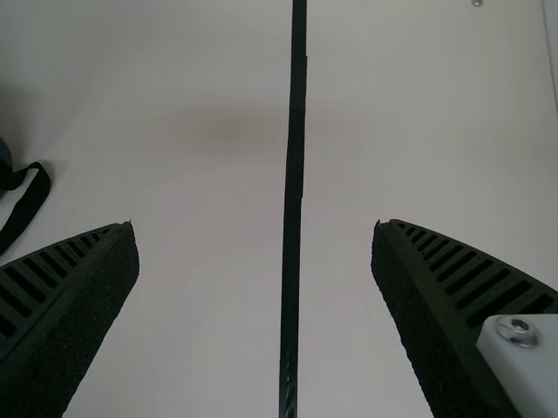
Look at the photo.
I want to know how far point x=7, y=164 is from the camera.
Approximately 0.366 m.
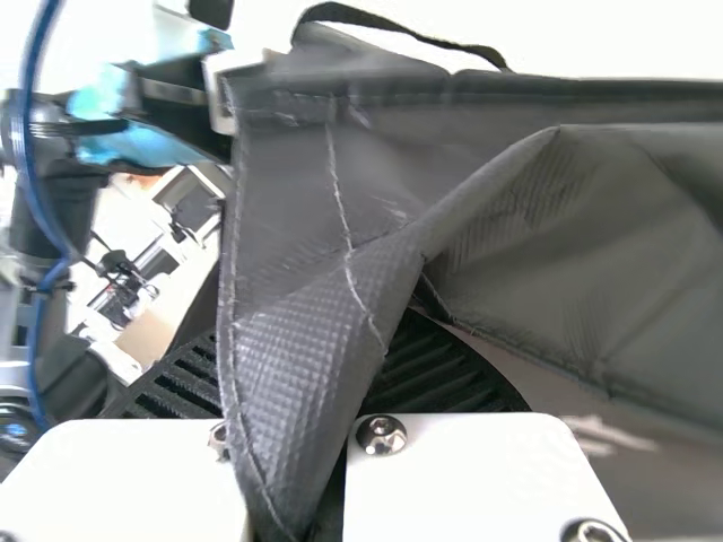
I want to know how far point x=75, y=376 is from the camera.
Approximately 0.457 m.
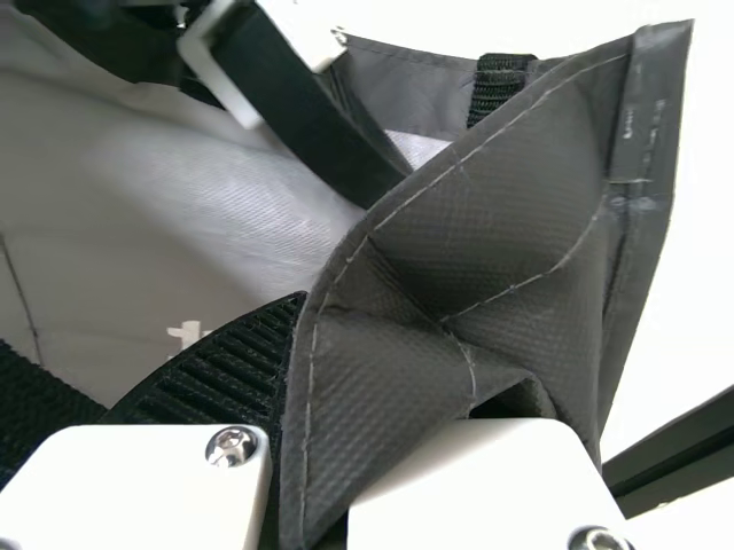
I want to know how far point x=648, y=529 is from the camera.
Approximately 0.346 m.
